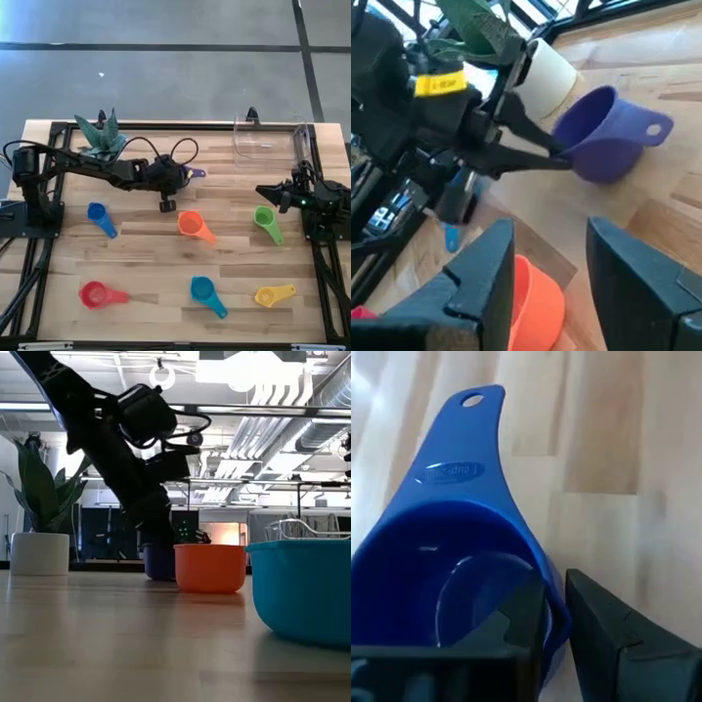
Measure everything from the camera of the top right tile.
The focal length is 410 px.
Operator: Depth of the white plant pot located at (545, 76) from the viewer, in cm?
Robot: 56.1 cm
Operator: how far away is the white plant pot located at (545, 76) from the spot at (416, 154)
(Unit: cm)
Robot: 30.7 cm
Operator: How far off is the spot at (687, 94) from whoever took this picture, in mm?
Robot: 372 mm
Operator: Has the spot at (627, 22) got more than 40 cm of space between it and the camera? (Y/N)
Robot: Y
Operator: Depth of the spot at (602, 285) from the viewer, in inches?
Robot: 3.6 in
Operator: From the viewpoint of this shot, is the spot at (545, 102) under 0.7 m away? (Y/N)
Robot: Y
